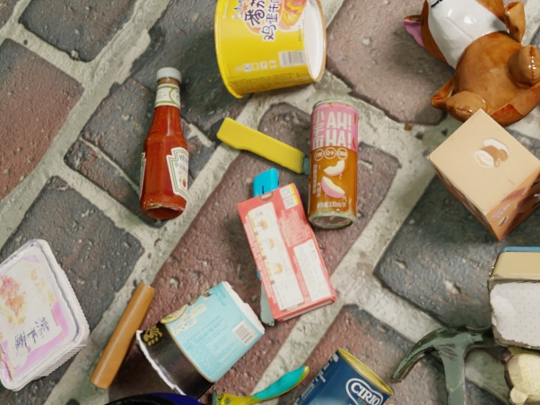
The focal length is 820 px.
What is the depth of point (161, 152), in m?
1.059
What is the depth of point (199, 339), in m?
0.905
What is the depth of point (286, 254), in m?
0.961
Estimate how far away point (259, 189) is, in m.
0.995
